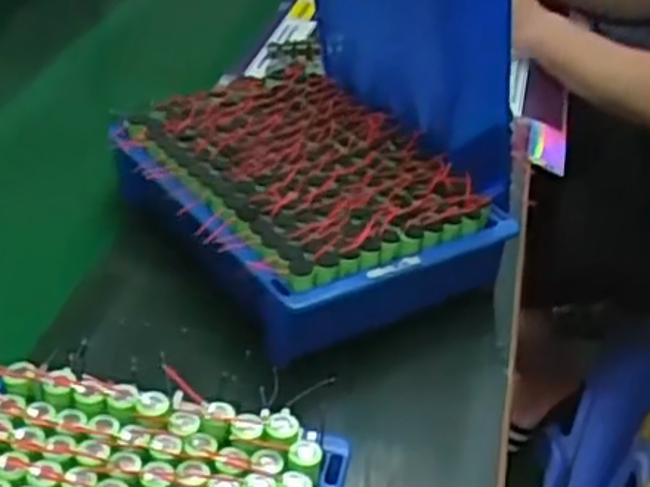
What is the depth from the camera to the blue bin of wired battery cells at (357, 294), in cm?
74.6
